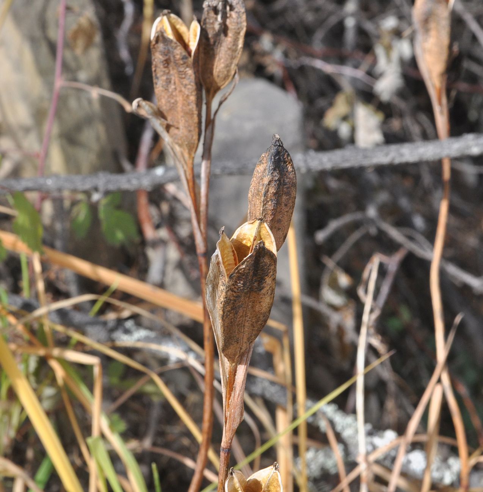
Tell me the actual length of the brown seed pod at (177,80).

4.5 cm

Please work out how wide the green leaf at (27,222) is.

1.2 cm

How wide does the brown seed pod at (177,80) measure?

1.3 cm

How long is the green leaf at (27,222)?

2.8 cm

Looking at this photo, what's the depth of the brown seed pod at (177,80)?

21.9 cm

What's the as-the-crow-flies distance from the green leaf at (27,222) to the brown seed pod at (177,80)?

13.7 cm

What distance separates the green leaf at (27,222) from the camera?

32.9 cm

